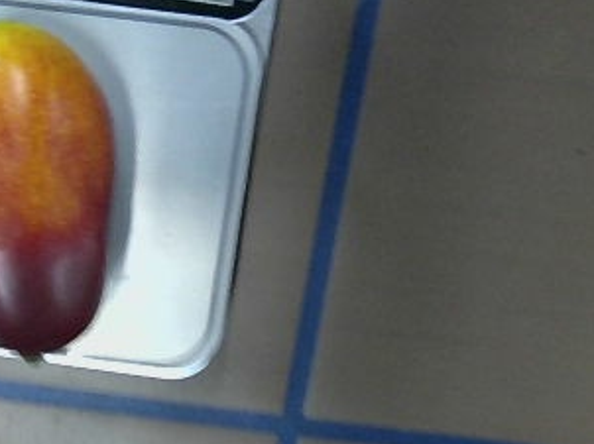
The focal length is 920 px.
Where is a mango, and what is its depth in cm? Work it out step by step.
Pixel: (26, 211)
Endpoints: (15, 349), (41, 30)
Size in the image = √((41 − 15)² + (349 − 30)²) = 320 px
True size ≈ 12.2 cm
Depth = focal length × true size / size in the image = 920 × 12.2 / 320 = 35.1 cm
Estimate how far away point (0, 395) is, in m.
0.428
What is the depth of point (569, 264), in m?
0.414
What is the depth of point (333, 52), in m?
0.394
